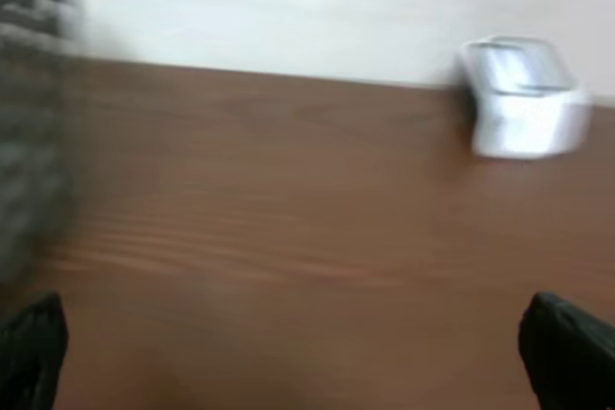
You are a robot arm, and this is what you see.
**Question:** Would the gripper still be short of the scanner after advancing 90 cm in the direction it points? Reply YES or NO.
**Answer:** NO

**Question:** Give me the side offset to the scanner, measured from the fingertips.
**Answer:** 23.0 cm right, roughly.

